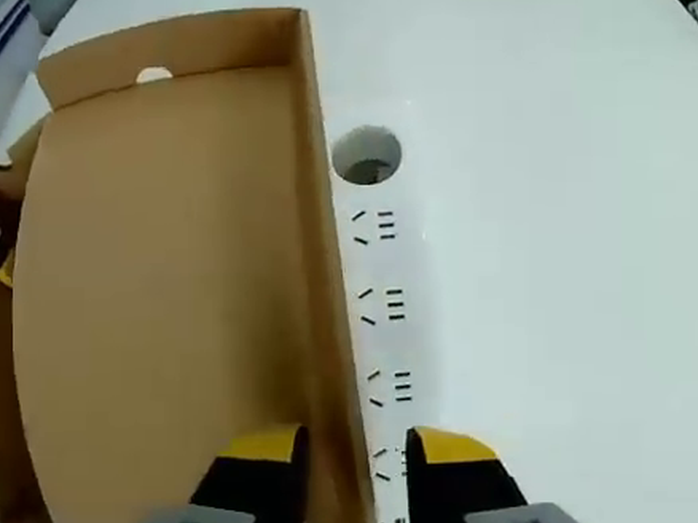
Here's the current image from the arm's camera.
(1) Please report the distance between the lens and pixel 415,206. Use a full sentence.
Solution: Pixel 415,206 lies at roughly 17.8 cm from the camera.
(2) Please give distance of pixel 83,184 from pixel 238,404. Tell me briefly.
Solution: Straight-line distance, pixel 83,184 to pixel 238,404: 13.4 cm.
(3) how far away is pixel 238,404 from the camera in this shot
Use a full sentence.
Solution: Relative to the camera, pixel 238,404 sits at a depth of 11.7 cm.
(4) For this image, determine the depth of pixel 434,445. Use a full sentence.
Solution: From the viewpoint of this photo, pixel 434,445 is 8.9 cm away.
